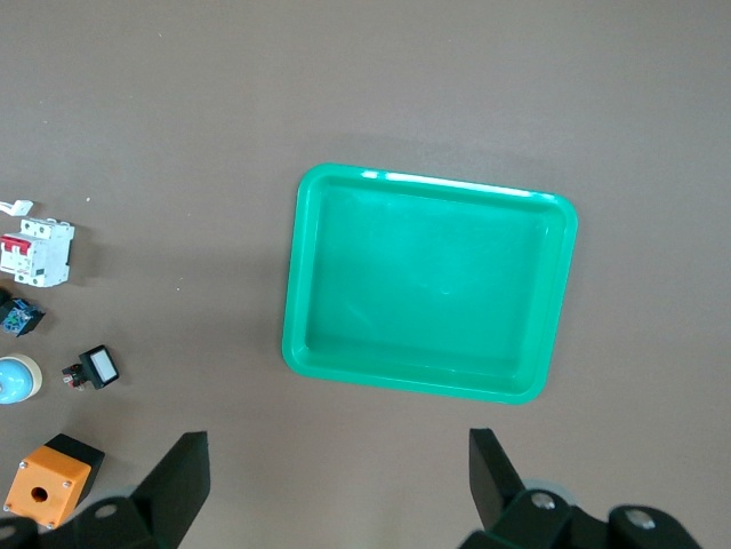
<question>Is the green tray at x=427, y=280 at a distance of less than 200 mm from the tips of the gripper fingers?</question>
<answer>no</answer>
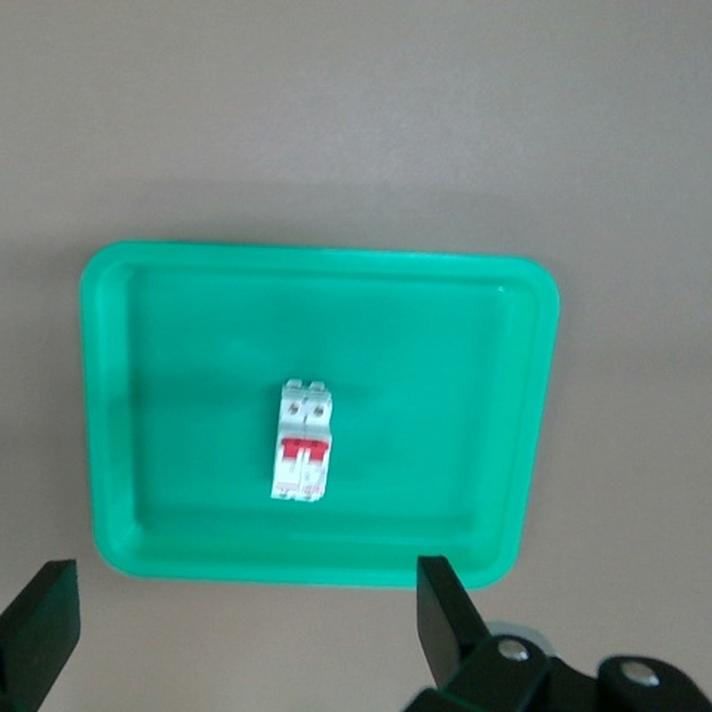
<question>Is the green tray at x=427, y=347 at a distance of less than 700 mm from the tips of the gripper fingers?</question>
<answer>yes</answer>
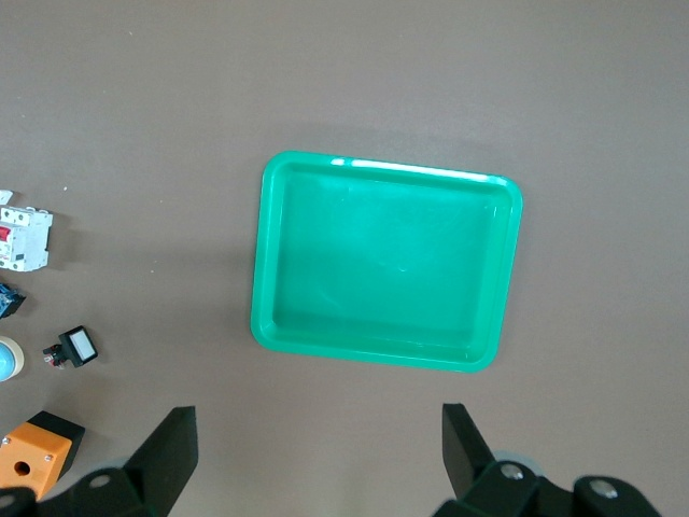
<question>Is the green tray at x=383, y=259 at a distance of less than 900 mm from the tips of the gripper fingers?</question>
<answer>yes</answer>
